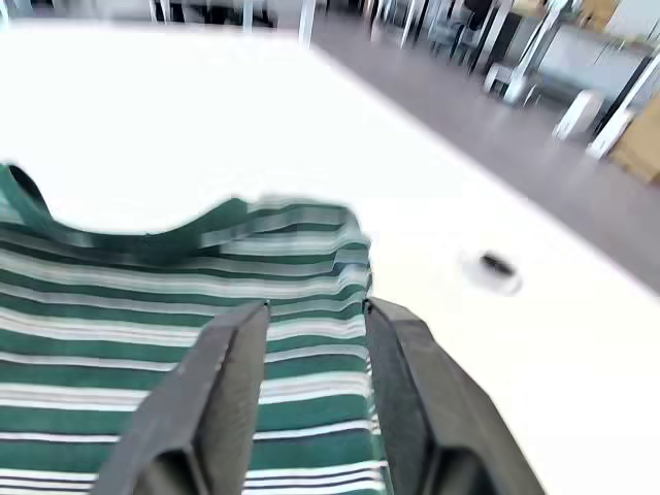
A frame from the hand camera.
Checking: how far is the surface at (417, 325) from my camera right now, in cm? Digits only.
7.6

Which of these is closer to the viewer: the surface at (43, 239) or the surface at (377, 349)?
surface at (377, 349)

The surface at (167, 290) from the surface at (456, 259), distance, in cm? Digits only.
22.9

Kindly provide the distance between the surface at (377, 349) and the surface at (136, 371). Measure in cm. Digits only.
15.1

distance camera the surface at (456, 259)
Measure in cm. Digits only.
27.4

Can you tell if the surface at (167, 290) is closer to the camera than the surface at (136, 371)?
No

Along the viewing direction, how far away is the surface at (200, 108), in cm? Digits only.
38.8

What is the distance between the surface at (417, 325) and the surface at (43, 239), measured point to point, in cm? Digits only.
24.3

